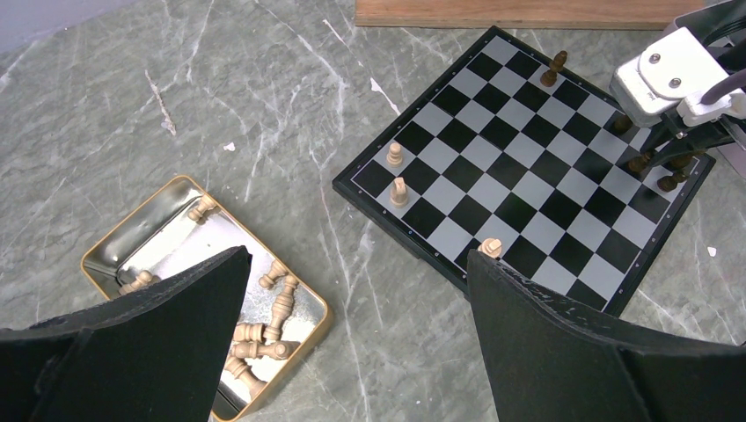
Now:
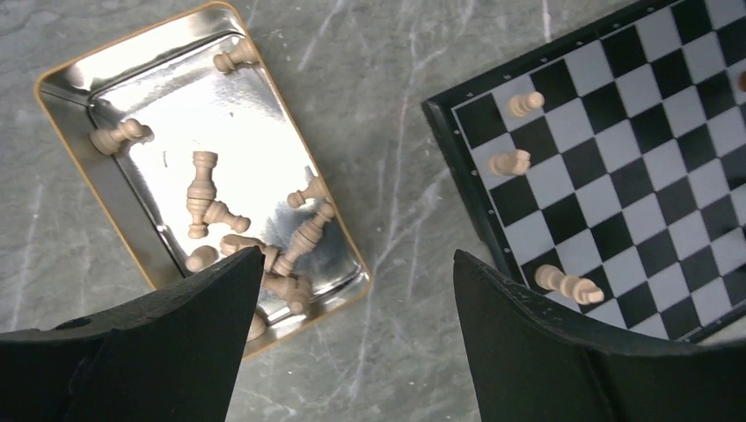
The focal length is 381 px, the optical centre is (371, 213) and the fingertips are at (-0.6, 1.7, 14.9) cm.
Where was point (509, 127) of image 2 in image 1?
[395, 173]
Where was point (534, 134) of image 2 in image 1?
[416, 170]
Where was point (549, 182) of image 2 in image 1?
[443, 195]
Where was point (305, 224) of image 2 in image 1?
[278, 295]
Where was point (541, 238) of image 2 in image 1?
[459, 235]
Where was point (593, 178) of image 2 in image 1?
[475, 179]
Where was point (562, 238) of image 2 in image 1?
[476, 229]
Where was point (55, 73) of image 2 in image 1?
[92, 252]
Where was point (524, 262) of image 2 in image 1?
[455, 257]
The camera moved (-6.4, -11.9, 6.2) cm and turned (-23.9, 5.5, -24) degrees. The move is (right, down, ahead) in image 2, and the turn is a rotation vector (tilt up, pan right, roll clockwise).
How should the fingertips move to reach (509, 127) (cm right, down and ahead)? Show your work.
Match in image 1: (395, 173)
Lens distortion: small
Corrected for the turn = (395, 173) rotated by (23.9, -5.5, 24) degrees = (412, 8)
Parallax in y = 8 - 127 = -119 px
Pixels from centre = 8 - 213 = -205 px
Depth = (focal length × move down - pixels from centre × move ahead) / parallax = (381 × (-11.9) - (-205) × 6.2) / (-119) = (-4533.9 - (-1271)) / (-119) = -3262.9 / (-119) = 27.4 cm
Right of the camera = (x - centre x) × depth / focal length = (509 - 371) × 27.4 / 381 = 9.9 cm
Down from the camera = (y - centre y) × depth / focal length = (127 - 213) × 27.4 / 381 = -6.2 cm
Offset = (right, down, depth) - fingertips = (9.9, -6.2, 27.4) - (-0.6, 1.7, 14.9) = (10.5, -7.9, 12.5) cm
Between the fingers? no
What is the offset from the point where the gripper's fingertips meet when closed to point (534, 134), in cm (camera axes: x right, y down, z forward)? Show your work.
Match in image 1: (416, 170)
Lens distortion: small
Corrected for the turn = (416, 170) rotated by (23.9, -5.5, 24) degrees = (435, 15)
Parallax in y = 15 - 134 = -119 px
Pixels from centre = 15 - 213 = -198 px
Depth = (focal length × move down - pixels from centre × move ahead) / parallax = (381 × (-11.9) - (-198) × 6.2) / (-119) = (-4533.9 - (-1227.6)) / (-119) = -3306.3 / (-119) = 27.8 cm
Right of the camera = (x - centre x) × depth / focal length = (534 - 371) × 27.8 / 381 = 11.9 cm
Down from the camera = (y - centre y) × depth / focal length = (134 - 213) × 27.8 / 381 = -5.8 cm
Offset = (right, down, depth) - fingertips = (11.9, -5.8, 27.8) - (-0.6, 1.7, 14.9) = (12.5, -7.5, 12.9) cm
Between the fingers? no
